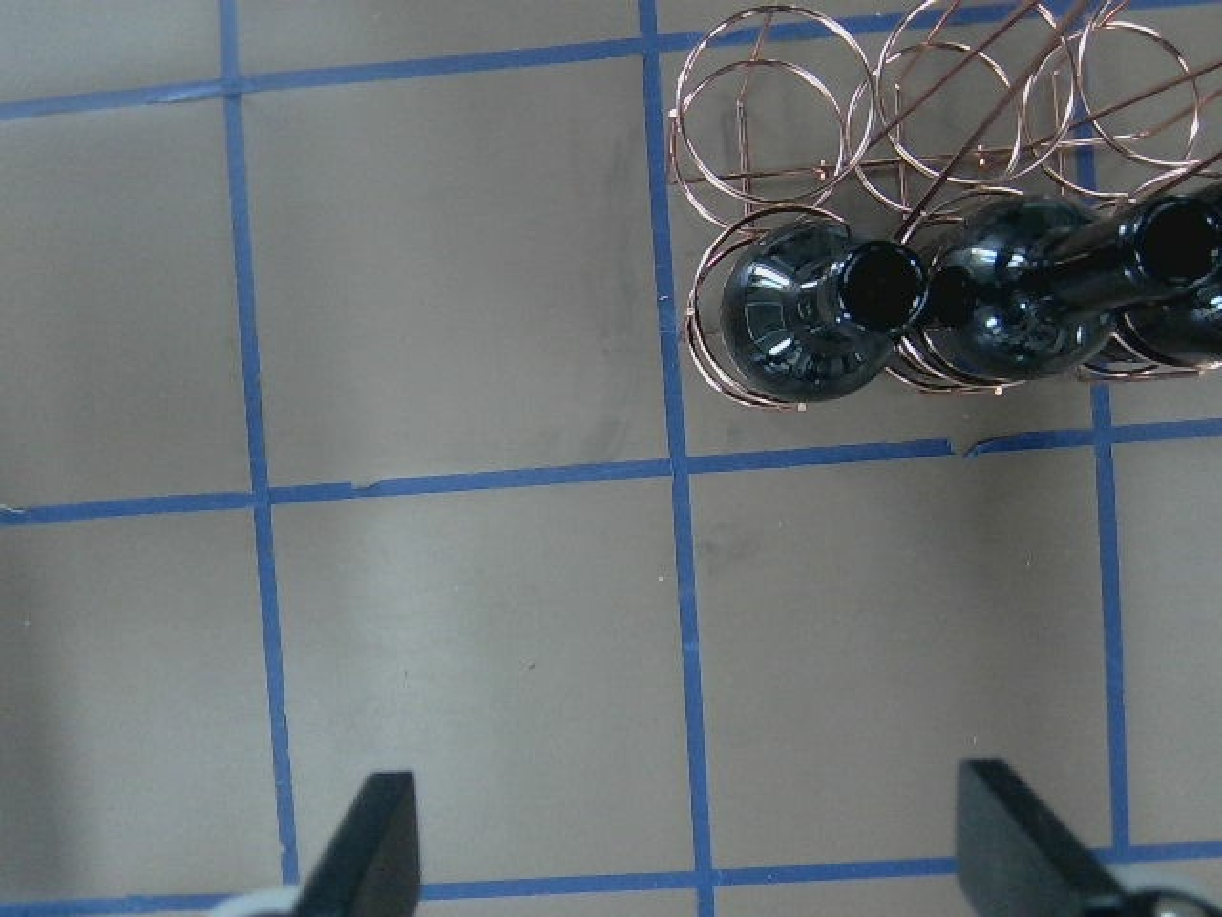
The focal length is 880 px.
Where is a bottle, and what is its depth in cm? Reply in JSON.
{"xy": [1033, 277], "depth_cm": 31.3}
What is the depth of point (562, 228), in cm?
50.5
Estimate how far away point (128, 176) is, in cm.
51.4
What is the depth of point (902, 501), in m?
0.50
